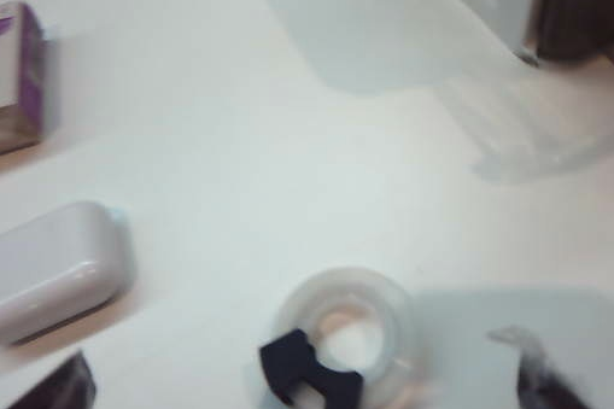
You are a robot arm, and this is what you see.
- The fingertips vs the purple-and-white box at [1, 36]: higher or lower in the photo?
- lower
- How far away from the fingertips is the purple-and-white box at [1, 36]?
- approx 25.1 cm
